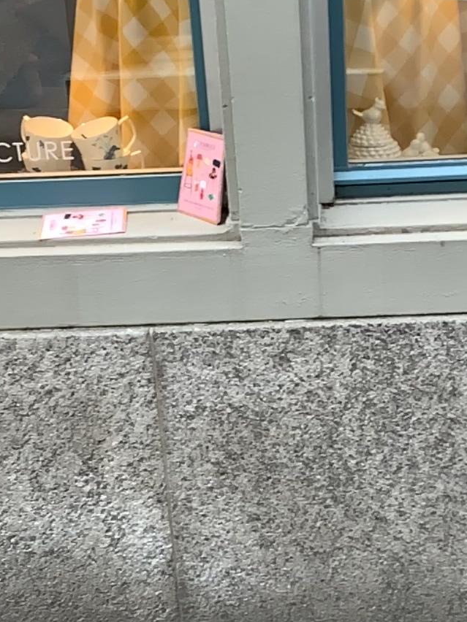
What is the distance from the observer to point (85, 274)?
2.01m

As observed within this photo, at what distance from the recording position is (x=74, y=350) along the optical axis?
205cm

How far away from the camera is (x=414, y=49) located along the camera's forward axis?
227cm

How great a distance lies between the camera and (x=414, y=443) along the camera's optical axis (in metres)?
2.06

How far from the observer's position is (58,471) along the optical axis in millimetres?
2131

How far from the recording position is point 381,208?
6.56 feet

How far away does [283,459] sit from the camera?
209cm

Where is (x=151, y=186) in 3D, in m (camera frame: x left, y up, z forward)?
(0.15, 0.22, 2.11)

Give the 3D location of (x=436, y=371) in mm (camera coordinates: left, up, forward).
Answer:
(-354, -107, 2013)

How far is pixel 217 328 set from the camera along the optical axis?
2.01m

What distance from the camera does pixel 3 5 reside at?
138 inches
